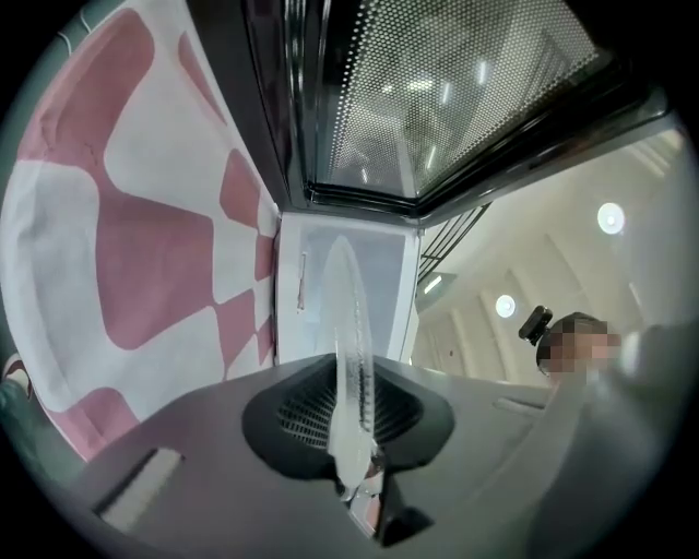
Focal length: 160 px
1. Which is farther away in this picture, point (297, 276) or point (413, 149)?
Point (297, 276).
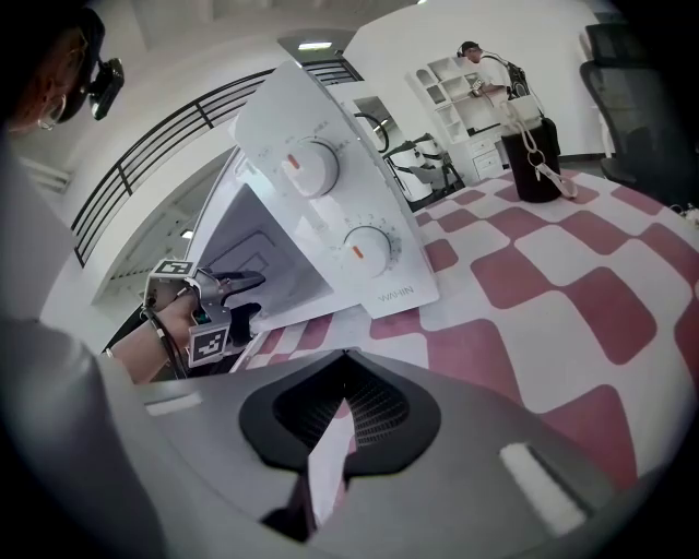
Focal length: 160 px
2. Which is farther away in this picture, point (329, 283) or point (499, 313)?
Point (329, 283).
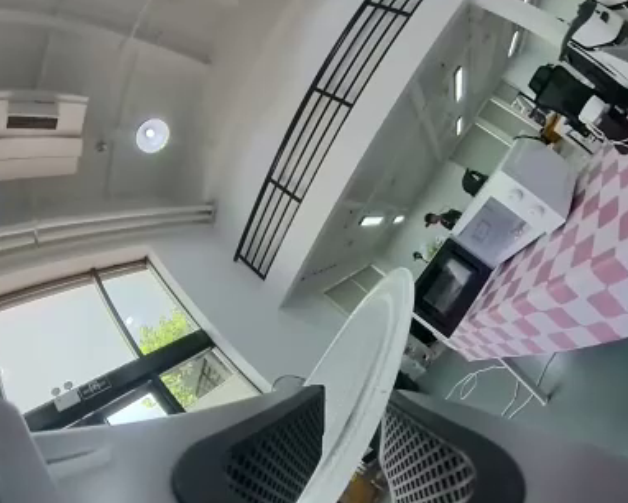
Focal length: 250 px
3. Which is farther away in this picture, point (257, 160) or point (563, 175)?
Point (257, 160).
